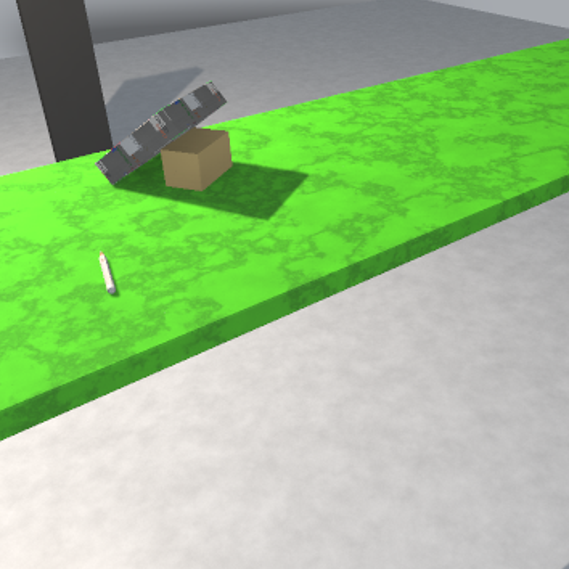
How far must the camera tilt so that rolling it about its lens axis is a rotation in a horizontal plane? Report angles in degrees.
about 56 degrees
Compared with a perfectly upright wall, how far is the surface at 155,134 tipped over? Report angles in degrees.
about 0 degrees
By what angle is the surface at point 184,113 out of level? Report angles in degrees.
about 54 degrees
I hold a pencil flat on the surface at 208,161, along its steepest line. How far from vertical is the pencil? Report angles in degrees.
about 0 degrees
